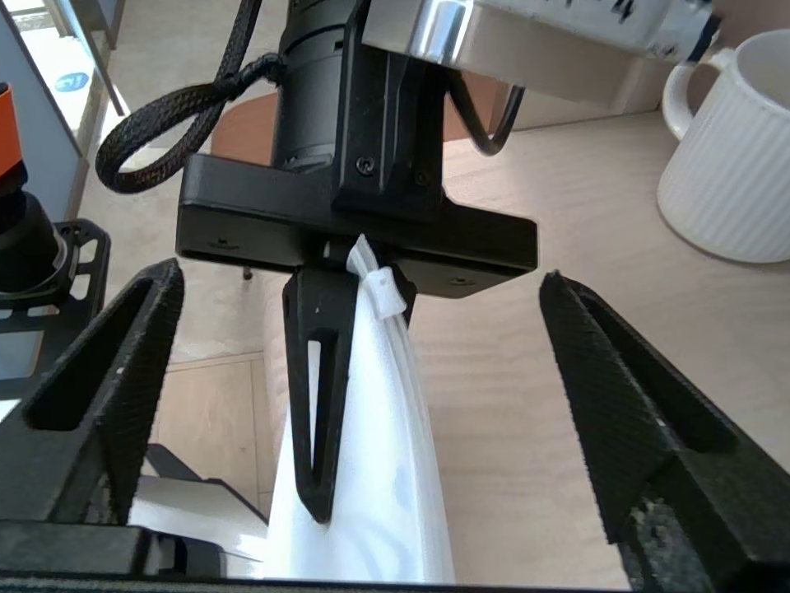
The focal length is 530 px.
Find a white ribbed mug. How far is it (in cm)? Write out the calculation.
Pixel: (750, 192)
Endpoints: (750, 38), (750, 262)
Size in the image = 262 - 38 = 224 px
Physical size: about 12.2 cm
Distance = focal length * physical size / size in the image = 530 * 12.2 / 224 = 28.9 cm
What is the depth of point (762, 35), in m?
0.286
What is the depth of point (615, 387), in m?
0.084
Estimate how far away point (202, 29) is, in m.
2.233
